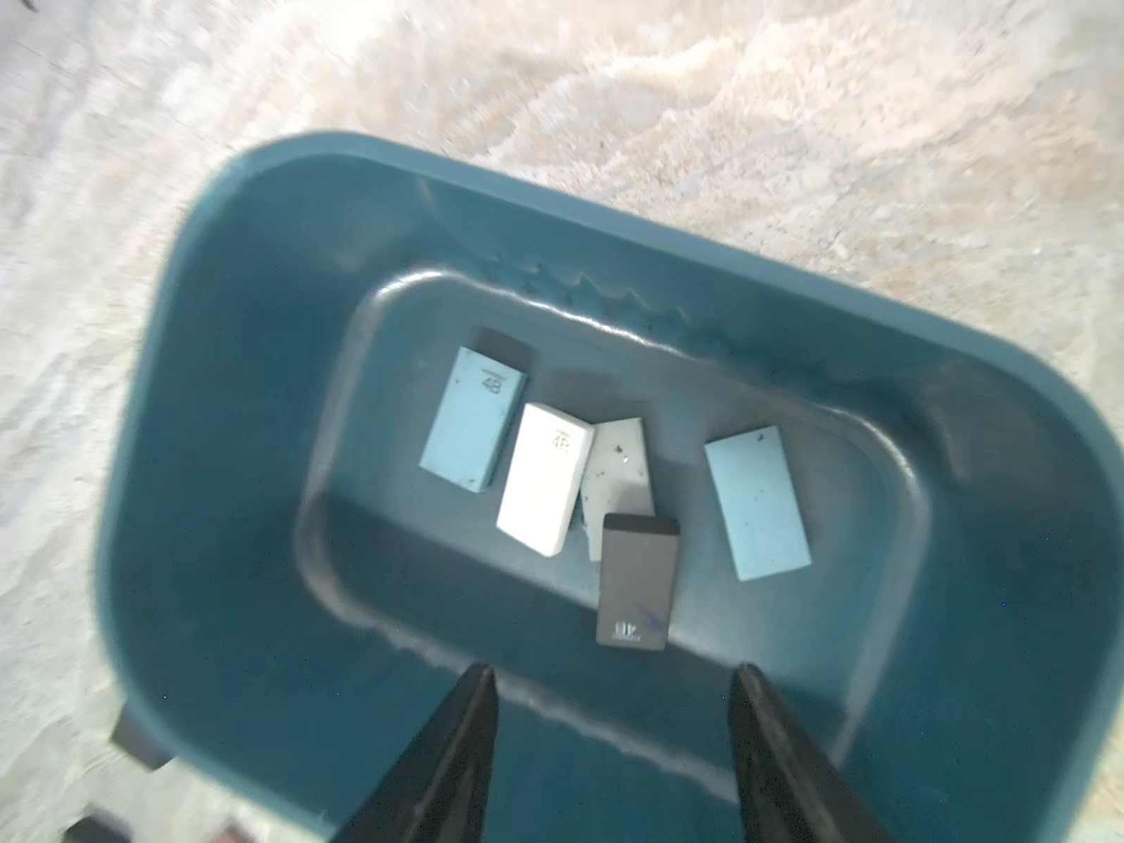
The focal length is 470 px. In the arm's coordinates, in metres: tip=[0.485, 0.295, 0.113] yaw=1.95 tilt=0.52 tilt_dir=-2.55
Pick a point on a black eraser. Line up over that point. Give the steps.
Black eraser: pixel (639, 579)
Spot straight below the gripper: (643, 595)
Gap right in the image: about -0.001 m
Gap up in the image: about 0.005 m
Image right, in the arm's axes = (cos(yaw), sin(yaw)) = (cos(1.95), sin(1.95)) = (-0.370, 0.929)
Image up, in the arm's axes = (-sin(yaw), cos(yaw)) = (-0.929, -0.370)
Move = gap right * image right + gap up * image up = -0.001 * (-0.370, 0.929) + 0.005 * (-0.929, -0.370) = (-0.004, -0.003) m
Target = tip + move = (0.485, 0.295) + (-0.004, -0.003) = (0.481, 0.292) m
Length of the move = sqrt((-0.004)^2 + (-0.003)^2) = 0.005 m
Already lined up (within 0.02 m)? 0.005 < 0.02, so yes
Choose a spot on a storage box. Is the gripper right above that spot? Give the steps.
Storage box: pixel (263, 219)
Spot straight below the gripper: (643, 595)
Gap right in the image: about -0.104 m
Gap up in the image: about 0.105 m
Image right, in the arm's axes = (cos(yaw), sin(yaw)) = (cos(1.95), sin(1.95)) = (-0.370, 0.929)
Image up, in the arm's axes = (-sin(yaw), cos(yaw)) = (-0.929, -0.370)
Move = gap right * image right + gap up * image up = -0.104 * (-0.370, 0.929) + 0.105 * (-0.929, -0.370) = (-0.059, -0.135) m
Target = tip + move = (0.485, 0.295) + (-0.059, -0.135) = (0.426, 0.160) m
Length of the move = sqrt((-0.059)^2 + (-0.135)^2) = 0.147 m
Lined up (within 0.02 m)? 0.147 >= 0.02, so no
